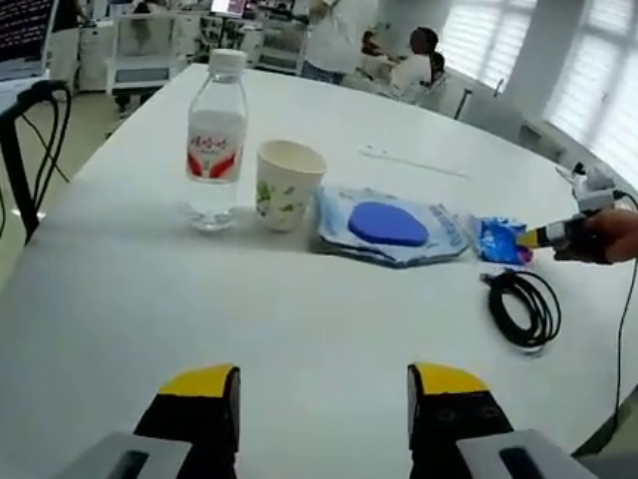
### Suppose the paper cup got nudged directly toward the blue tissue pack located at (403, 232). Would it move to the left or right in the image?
Right.

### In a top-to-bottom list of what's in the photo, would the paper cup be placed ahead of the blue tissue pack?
Yes.

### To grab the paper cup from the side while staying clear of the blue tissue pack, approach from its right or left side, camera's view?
Left.

